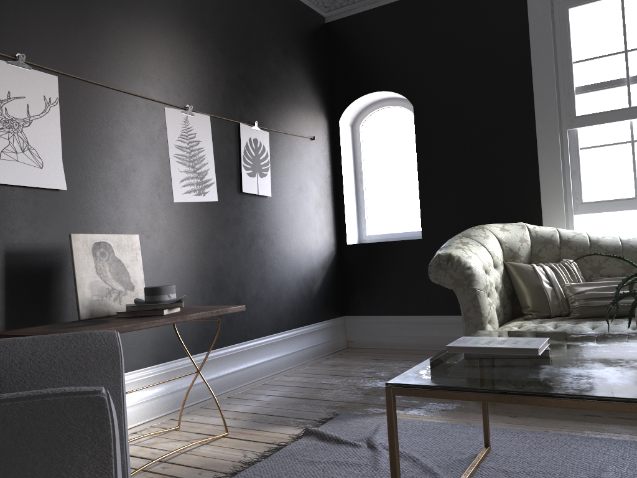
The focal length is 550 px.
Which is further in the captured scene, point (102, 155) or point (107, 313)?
point (102, 155)

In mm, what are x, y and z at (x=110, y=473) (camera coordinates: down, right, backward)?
(286, -266, -706)

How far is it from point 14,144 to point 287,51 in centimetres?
300

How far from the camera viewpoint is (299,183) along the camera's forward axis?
526 centimetres

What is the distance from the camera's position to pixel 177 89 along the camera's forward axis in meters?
3.92

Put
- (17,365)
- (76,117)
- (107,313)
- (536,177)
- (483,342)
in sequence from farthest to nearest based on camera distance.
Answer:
(536,177) > (76,117) > (107,313) > (483,342) > (17,365)

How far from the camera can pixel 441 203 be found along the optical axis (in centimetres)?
530

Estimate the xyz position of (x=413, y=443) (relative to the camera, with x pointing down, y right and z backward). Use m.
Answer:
(0.96, 0.47, -2.73)

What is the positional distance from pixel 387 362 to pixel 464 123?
91.6 inches

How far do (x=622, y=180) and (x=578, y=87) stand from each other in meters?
0.85

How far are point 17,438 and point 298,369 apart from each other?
4.21 meters

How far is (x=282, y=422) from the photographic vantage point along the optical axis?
3.25 m

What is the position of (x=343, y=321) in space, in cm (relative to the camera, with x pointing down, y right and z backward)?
(75, 27, -581)

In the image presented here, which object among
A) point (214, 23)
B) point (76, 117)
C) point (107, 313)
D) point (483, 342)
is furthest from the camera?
point (214, 23)

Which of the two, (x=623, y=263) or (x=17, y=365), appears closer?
(x=17, y=365)

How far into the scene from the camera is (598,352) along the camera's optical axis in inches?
74.7

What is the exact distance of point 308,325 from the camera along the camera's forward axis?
17.2ft

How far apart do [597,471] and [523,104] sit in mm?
3506

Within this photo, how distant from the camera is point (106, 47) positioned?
11.2ft

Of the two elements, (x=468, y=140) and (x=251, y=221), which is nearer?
(x=251, y=221)

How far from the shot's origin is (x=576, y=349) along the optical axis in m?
1.98

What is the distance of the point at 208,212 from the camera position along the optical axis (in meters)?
4.12

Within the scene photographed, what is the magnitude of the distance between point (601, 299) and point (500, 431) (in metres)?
1.29
